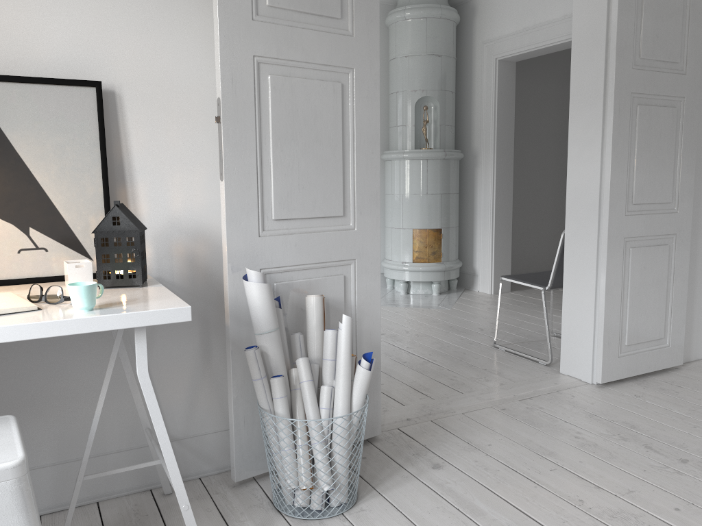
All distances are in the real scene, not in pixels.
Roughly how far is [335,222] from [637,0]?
6.38ft

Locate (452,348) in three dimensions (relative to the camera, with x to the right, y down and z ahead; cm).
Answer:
(65, 56, 388)

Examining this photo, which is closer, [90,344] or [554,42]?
[90,344]

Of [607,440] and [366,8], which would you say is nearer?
[366,8]

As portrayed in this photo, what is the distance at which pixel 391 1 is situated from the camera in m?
5.72

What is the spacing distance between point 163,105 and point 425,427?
169cm

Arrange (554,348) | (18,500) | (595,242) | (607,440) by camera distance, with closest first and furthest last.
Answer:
(18,500) < (607,440) < (595,242) < (554,348)

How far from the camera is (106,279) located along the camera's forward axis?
1.83 metres

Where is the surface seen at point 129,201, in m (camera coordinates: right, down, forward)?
(-0.73, -0.20, 2.02)

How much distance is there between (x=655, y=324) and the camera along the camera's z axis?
3.27 metres

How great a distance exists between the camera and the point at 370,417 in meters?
2.49

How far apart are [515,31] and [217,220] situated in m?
4.00

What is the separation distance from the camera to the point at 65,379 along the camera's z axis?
1988 millimetres

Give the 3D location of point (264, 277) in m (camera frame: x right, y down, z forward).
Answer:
(-0.29, 0.06, 2.02)

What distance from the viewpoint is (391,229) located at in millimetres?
5721

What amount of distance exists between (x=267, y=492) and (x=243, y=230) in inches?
36.1

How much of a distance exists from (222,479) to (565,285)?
2070mm

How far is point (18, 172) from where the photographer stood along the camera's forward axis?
1.81 metres

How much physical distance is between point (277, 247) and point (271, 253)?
0.03m

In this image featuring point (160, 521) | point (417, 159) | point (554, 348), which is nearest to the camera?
point (160, 521)

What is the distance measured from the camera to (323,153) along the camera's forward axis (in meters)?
2.22

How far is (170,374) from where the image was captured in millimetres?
2147
